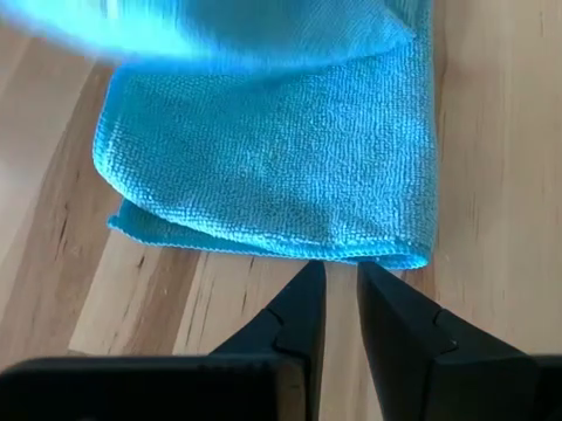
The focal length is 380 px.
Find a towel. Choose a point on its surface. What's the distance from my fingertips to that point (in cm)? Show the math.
Where the fingertips would meet: at (347, 280), depth ≈ 11.0 cm
Towel: at (266, 159), depth ≈ 17.4 cm
Forward = object depth - fingertip depth = 17.4 - 11.0 = 6.4 cm
Right of the fingertips ≈ -3.1 cm
Down from the fingertips ≈ -4.4 cm
Distance = √(forward² + right² + down²) = √(6.4² + (-3.1)² + (-4.4)²) = 8.4 cm
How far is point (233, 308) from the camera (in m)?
0.162
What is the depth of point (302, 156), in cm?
17.4
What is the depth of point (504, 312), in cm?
15.6
